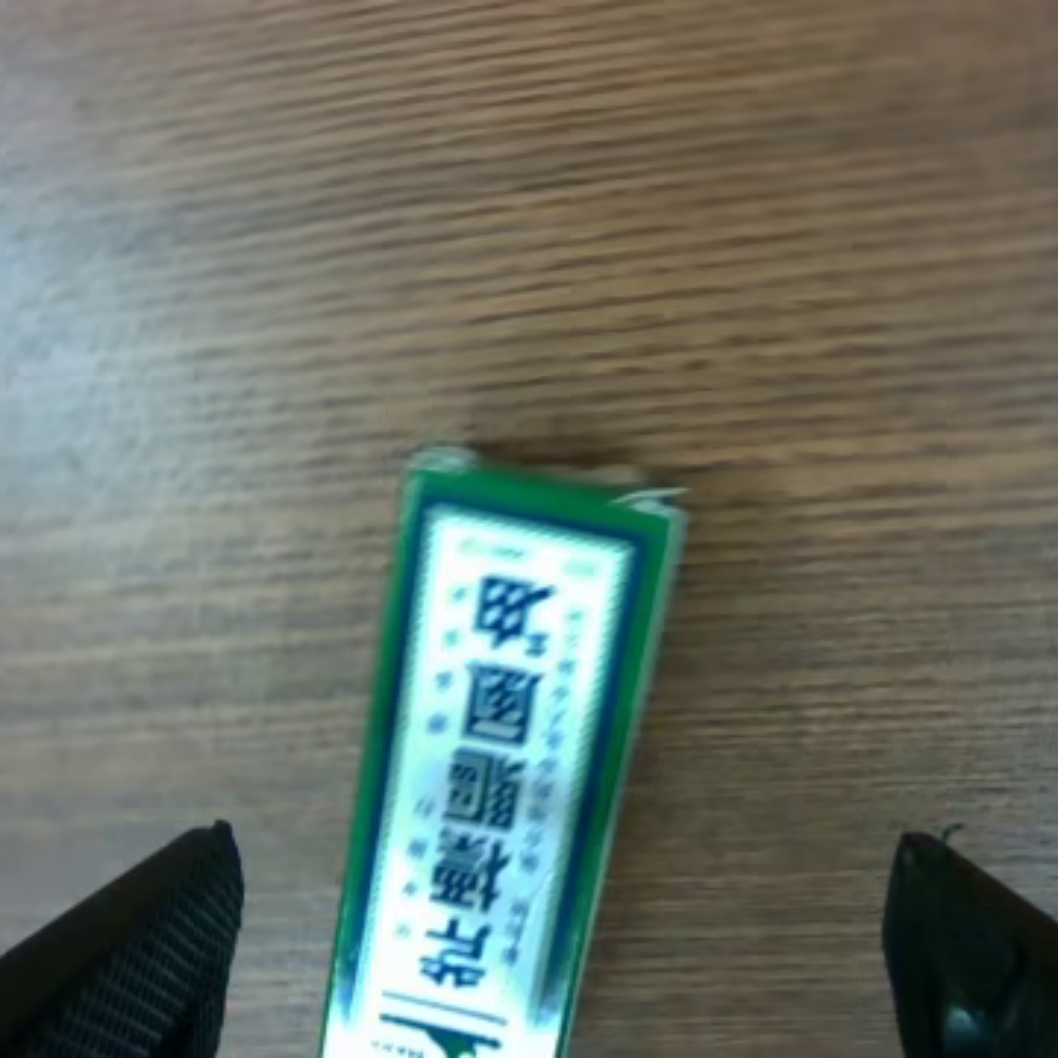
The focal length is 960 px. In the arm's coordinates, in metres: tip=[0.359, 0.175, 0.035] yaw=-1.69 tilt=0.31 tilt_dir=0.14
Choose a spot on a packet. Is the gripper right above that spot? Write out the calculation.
Packet: pixel (533, 571)
Spot straight below the gripper: (570, 813)
Gap right in the picture ≈ -0.004 m
Gap up in the picture ≈ 0.029 m
Picture right, in the arm's axes = (cos(yaw), sin(yaw)) = (cos(-1.69), sin(-1.69)) = (-0.119, -0.993)
Picture up, in the arm's axes = (-sin(yaw), cos(yaw)) = (0.993, -0.119)
Move = gap right × picture right + gap up × picture up = -0.004 × (-0.119, -0.993) + 0.029 × (0.993, -0.119) = (0.029, 0.001) m
New position = tip + move = (0.359, 0.175) + (0.029, 0.001) = (0.388, 0.176) m
Length of the move = √(0.029² + 0.001²) = 0.029 m
Lined up (within 0.02 m)? 0.029 ≥ 0.02, so no
